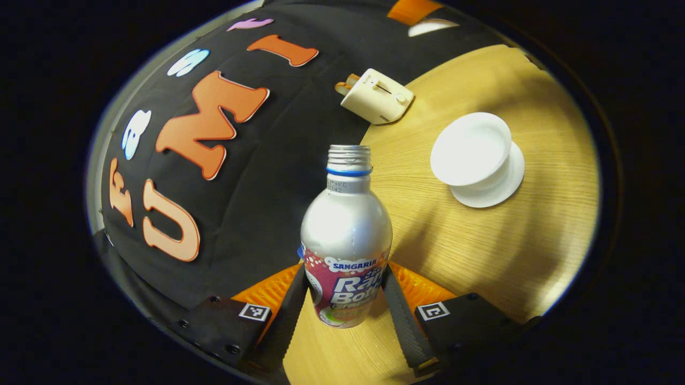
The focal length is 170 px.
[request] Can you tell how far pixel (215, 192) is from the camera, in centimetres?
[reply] about 40.1 cm
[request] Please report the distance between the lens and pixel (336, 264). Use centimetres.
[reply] about 8.7 cm
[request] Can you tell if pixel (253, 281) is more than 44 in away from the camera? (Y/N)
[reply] N
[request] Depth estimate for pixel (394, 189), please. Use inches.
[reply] about 10.1 in
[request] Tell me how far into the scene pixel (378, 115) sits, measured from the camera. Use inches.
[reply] about 15.7 in
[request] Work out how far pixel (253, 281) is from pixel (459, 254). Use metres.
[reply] about 0.627 m
